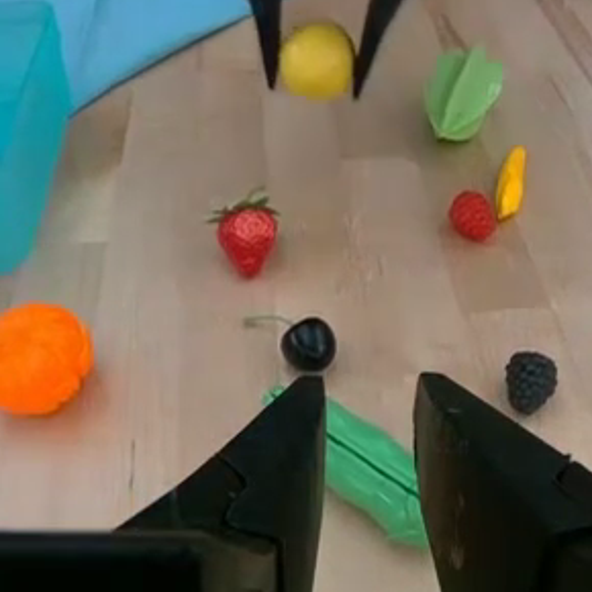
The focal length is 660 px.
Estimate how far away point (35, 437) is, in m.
0.293
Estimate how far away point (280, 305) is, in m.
0.339
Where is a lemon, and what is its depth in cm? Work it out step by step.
Location: (317, 52)
Edge pixels: (317, 23), (317, 99)
Size in the image = 99 - 23 = 76 px
Real size ~ 4.2 cm
Distance = focal length * real size / size in the image = 660 * 4.2 / 76 = 36.5 cm
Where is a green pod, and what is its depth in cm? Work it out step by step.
Location: (368, 460)
Edge pixels: (351, 503), (400, 446)
Size in the image = sqrt((400 - 351)**2 + (503 - 446)**2) = 75 px
Real size ~ 2.9 cm
Distance = focal length * real size / size in the image = 660 * 2.9 / 75 = 25.5 cm
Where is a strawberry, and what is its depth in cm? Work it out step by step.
Location: (245, 221)
Edge pixels: (233, 204), (266, 258)
Size in the image = sqrt((266 - 233)**2 + (258 - 204)**2) = 63 px
Real size ~ 3.3 cm
Distance = focal length * real size / size in the image = 660 * 3.3 / 63 = 34.6 cm
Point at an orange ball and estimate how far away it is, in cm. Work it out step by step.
Location: (31, 354)
Edge pixels: (0, 409), (62, 309)
Size in the image = sqrt((62 - 0)**2 + (409 - 309)**2) = 118 px
Real size ~ 4.9 cm
Distance = focal length * real size / size in the image = 660 * 4.9 / 118 = 27.4 cm
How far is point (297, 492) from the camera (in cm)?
6.9
